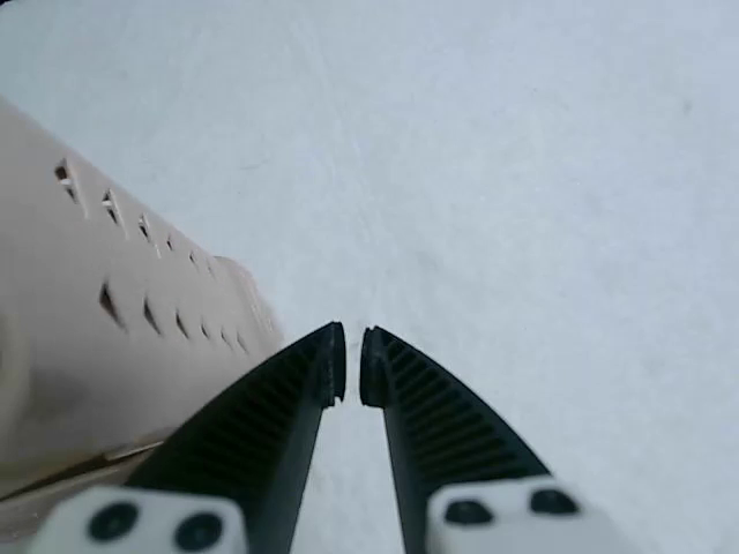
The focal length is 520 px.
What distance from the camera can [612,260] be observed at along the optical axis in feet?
0.714

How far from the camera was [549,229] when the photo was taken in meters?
0.225

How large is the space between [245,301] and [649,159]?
0.184 metres

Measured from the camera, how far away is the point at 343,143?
0.822 feet

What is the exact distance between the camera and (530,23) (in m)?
0.261

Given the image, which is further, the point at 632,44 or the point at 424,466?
the point at 632,44

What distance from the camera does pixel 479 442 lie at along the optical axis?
93mm

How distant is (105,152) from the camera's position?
263mm

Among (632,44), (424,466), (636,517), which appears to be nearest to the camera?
(424,466)

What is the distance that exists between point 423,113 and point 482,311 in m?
0.102

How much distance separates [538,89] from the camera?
0.815 ft

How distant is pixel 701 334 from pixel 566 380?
56 millimetres

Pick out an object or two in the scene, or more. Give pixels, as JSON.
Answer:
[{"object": "basket", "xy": [117, 313]}]

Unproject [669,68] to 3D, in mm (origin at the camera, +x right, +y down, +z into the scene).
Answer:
(135, -98, 245)

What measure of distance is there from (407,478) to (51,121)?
0.281m

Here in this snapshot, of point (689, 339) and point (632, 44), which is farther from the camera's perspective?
point (632, 44)

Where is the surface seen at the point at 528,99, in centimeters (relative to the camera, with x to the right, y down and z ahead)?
(7.0, -8.4, 24.7)

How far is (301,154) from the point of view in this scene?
0.251m
